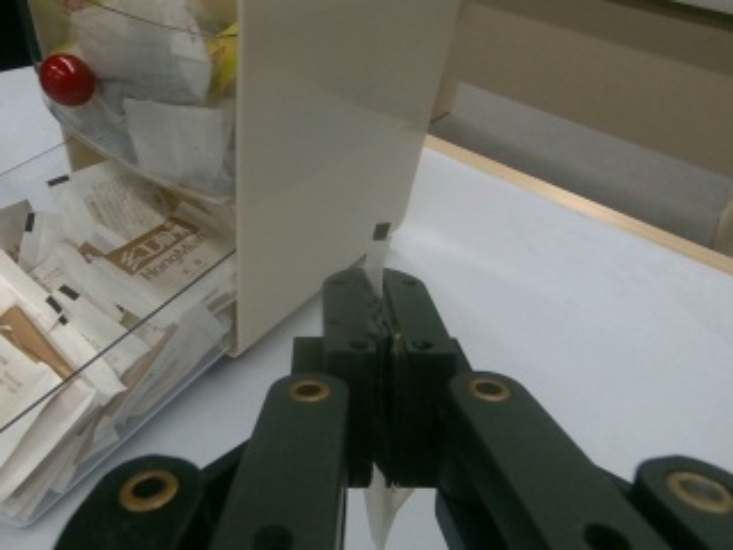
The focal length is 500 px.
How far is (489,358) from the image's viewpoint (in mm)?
286

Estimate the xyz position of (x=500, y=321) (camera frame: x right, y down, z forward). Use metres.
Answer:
(0.080, 0.029, 0.311)

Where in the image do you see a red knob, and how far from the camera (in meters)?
[65,76], 0.157 meters

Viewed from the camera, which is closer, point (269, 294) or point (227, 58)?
point (227, 58)

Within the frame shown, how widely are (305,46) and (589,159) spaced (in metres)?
1.99

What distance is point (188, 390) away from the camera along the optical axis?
234 millimetres

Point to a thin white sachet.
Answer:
[376, 248]

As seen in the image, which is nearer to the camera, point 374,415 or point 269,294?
point 374,415

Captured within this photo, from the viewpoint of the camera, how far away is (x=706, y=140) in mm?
1315

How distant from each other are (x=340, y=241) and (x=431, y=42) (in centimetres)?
10.8

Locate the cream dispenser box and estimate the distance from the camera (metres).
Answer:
(342, 147), 0.218 metres

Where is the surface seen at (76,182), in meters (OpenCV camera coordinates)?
(-0.143, -0.046, 0.232)

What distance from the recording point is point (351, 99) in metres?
0.20

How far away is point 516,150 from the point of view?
1900 millimetres

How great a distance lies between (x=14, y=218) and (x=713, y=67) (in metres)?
1.46

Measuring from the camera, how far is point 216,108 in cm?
15.5

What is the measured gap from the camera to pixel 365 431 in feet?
0.26

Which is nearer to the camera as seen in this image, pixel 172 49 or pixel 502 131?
pixel 172 49

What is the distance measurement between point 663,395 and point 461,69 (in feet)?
4.45

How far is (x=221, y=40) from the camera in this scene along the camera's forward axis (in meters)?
0.14
